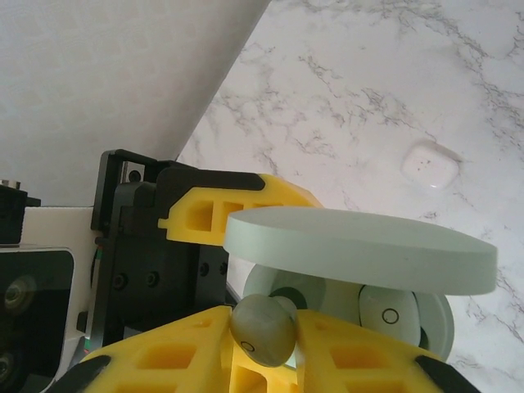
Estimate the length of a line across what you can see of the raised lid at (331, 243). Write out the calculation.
Real size ~ 5.5 cm
Edges: (226, 228), (496, 268)
Size in the image = sqrt((496 - 226)**2 + (268 - 228)**2) = 273 px
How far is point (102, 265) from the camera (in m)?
0.121
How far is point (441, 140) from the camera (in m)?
0.391
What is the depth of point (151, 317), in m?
0.132
